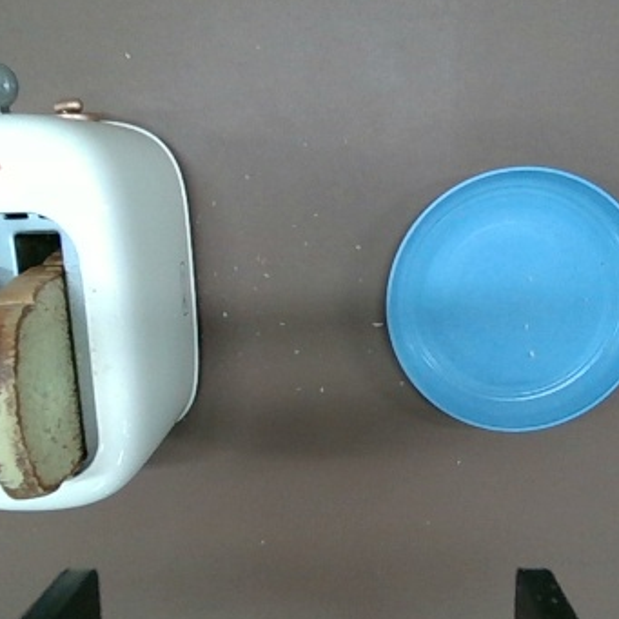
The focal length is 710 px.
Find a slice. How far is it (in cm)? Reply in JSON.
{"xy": [24, 354], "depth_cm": 32.6}
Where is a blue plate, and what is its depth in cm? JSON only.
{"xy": [523, 275], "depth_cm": 53.2}
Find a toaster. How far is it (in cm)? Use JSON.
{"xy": [71, 182], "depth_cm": 36.2}
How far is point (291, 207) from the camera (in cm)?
52.6
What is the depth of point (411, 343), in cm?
53.2
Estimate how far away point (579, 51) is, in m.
0.505
